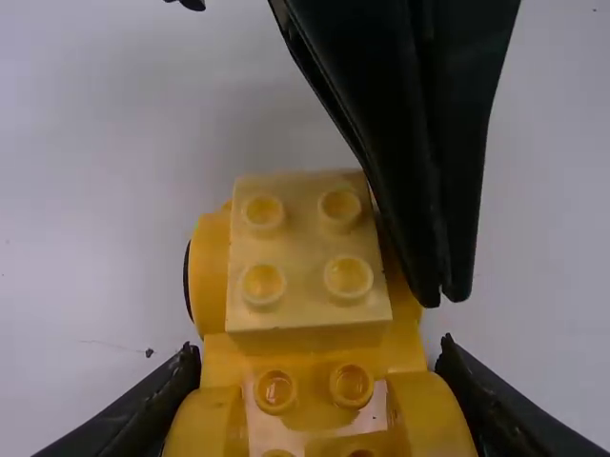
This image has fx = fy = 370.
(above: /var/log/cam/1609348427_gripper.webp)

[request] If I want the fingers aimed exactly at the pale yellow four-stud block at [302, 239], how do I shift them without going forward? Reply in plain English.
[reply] Move the gripper 0.3 cm to the left and 3.5 cm up.
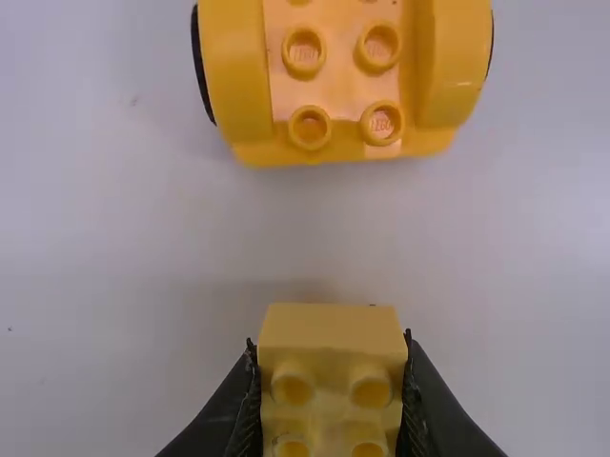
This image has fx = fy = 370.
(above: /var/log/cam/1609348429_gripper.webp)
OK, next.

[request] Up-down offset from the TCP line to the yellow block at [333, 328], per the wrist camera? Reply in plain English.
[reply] Around 1.5 cm up, I think.
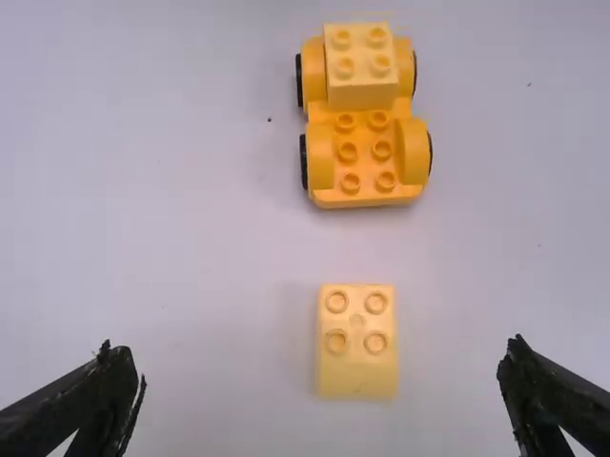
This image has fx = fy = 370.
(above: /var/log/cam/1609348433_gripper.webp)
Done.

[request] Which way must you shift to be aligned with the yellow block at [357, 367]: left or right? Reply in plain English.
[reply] Easy: right.
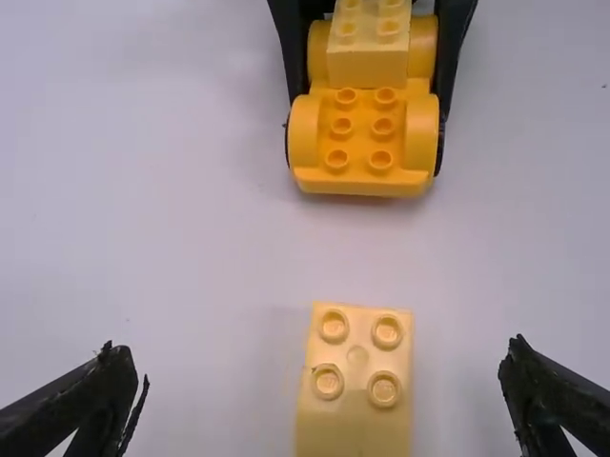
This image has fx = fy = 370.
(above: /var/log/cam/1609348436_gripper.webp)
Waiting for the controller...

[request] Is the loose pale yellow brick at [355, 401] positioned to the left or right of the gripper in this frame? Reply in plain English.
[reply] Going by the photo, right.
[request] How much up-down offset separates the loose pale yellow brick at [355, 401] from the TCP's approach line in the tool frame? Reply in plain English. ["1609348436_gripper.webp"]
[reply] Around 1.7 cm down, I think.
